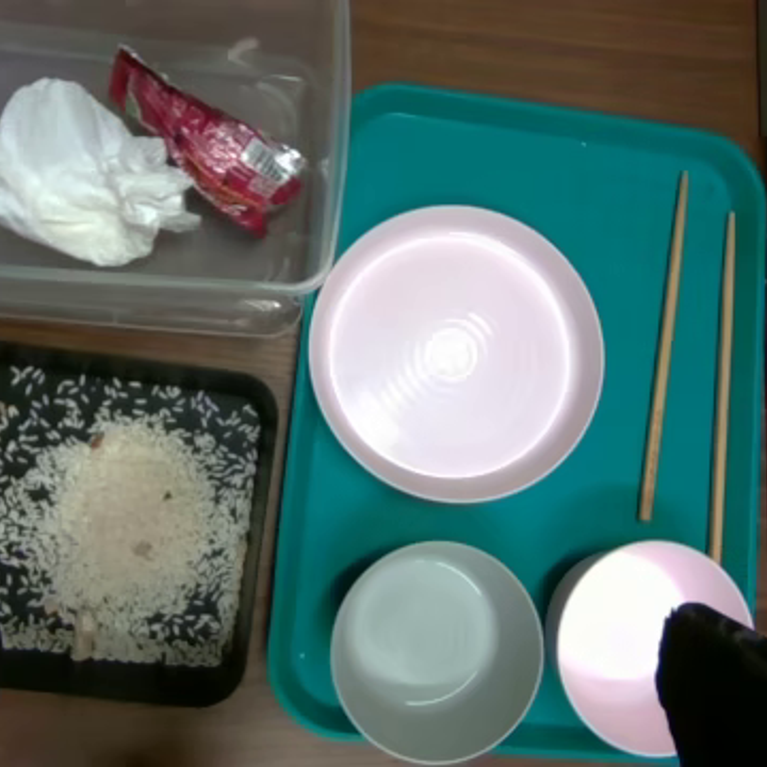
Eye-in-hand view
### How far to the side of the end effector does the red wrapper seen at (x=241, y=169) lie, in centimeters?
My estimate is 5.6 cm to the left.

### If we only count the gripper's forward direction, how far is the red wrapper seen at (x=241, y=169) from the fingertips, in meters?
Around 0.366 m forward.

